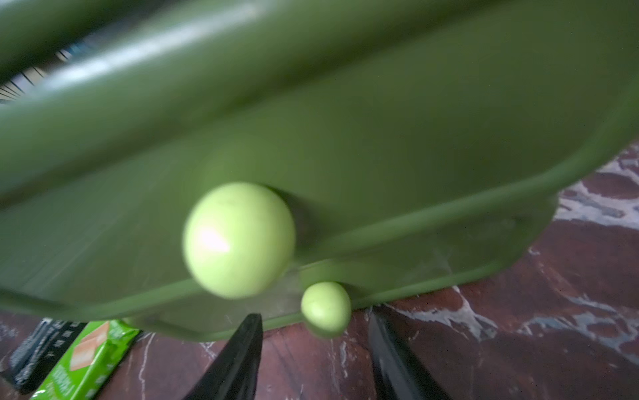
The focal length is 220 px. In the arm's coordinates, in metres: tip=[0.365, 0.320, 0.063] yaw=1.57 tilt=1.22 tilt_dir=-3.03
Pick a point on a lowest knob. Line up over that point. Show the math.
Lowest knob: pixel (326, 304)
Where the gripper would land: (315, 325)
Gap right in the image ≈ 0.007 m
Gap up in the image ≈ 0.004 m
Image right, in the arm's axes = (cos(yaw), sin(yaw)) = (cos(1.57), sin(1.57)) = (0.001, 1.000)
Image up, in the arm's axes = (-sin(yaw), cos(yaw)) = (-1.000, 0.001)
Move = gap right × image right + gap up × image up = 0.007 × (0.001, 1.000) + 0.004 × (-1.000, 0.001) = (-0.004, 0.007) m
New position = tip + move = (0.365, 0.320) + (-0.004, 0.007) = (0.361, 0.327) m
Distance to move = √((-0.004)² + 0.007²) = 0.008 m
Lined up before the move (within 0.02 m)? 0.008 < 0.02, so yes
